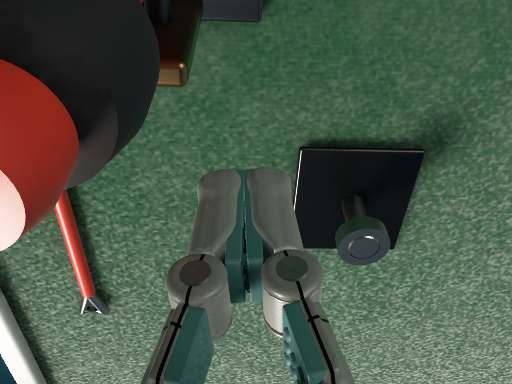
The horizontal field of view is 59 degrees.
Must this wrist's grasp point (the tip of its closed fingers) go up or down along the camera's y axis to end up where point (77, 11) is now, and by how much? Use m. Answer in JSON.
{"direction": "up", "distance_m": 0.031}

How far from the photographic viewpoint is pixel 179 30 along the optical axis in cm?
17.4

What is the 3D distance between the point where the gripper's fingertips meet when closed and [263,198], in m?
0.010

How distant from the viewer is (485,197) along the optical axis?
1.169 feet

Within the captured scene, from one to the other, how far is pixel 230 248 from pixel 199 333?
0.021 metres

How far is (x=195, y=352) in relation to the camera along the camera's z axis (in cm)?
8.3

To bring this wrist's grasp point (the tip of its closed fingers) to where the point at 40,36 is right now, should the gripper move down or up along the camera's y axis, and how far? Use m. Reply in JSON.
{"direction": "up", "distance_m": 0.026}

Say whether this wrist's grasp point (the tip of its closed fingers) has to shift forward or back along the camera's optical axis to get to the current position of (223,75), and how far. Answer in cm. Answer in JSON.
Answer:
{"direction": "forward", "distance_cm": 16.8}

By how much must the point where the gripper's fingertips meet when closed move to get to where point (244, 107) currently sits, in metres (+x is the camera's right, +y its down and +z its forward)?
(-0.005, -0.062, 0.183)

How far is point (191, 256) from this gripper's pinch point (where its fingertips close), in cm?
2.6

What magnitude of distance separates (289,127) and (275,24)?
0.071m

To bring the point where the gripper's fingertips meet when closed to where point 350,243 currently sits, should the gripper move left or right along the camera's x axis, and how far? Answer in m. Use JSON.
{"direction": "right", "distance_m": 0.067}

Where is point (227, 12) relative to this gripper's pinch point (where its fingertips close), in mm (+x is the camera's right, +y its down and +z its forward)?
(-13, -107, 135)

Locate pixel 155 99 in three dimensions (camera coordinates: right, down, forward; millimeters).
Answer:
(-66, -60, 297)

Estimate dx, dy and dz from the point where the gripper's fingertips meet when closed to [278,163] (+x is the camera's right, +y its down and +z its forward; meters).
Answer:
(0.019, -0.027, 0.212)

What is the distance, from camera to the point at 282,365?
504mm

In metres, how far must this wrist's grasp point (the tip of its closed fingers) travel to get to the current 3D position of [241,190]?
0.008

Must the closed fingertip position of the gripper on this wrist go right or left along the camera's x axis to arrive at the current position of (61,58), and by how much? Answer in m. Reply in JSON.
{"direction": "left", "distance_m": 0.023}

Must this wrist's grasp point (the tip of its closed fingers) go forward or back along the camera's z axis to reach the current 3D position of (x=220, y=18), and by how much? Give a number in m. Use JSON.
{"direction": "forward", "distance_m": 0.137}
